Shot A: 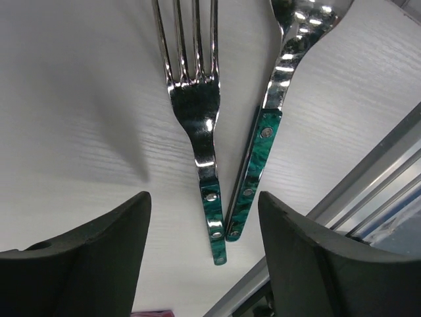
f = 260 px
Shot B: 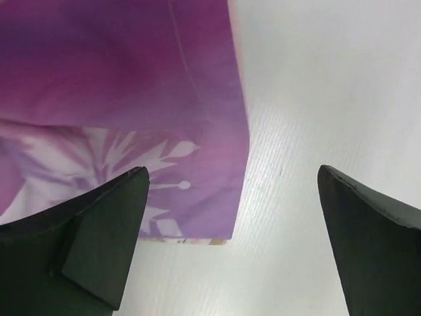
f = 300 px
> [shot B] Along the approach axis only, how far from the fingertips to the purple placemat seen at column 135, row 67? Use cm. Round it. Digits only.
11
